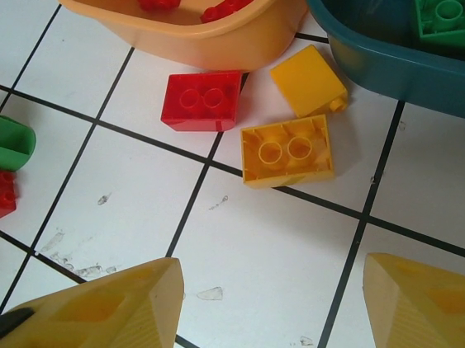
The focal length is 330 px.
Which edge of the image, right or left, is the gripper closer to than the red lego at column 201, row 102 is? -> right
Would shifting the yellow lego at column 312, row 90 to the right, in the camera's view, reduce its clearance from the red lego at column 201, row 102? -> no
